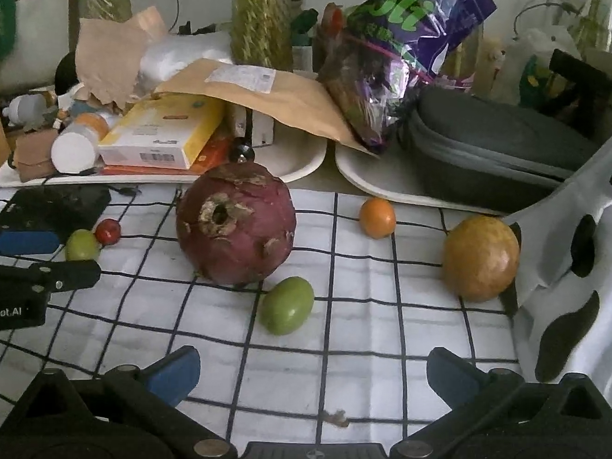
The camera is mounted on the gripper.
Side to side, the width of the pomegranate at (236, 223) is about 7 centimetres.
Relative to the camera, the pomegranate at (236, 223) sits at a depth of 18 centimetres.
